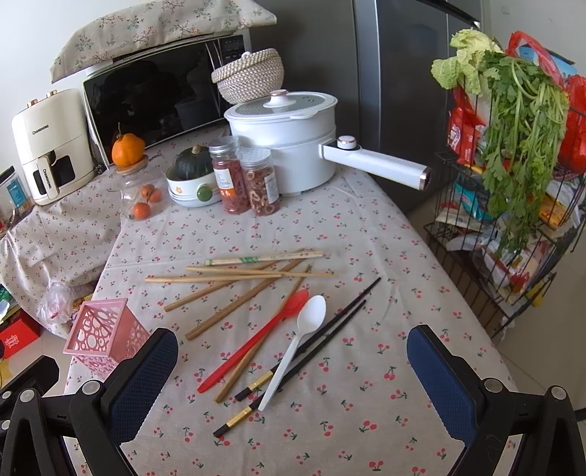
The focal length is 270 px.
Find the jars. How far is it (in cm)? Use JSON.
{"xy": [245, 176], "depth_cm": 47.8}
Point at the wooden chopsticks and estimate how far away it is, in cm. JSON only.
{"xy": [234, 278], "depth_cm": 39.8}
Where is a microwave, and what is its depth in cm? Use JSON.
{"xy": [154, 95], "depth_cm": 55.2}
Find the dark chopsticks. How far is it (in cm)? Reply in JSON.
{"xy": [328, 337], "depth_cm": 31.4}
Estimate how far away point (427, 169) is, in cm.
39.9
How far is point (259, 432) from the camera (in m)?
0.233
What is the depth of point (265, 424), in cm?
24.0
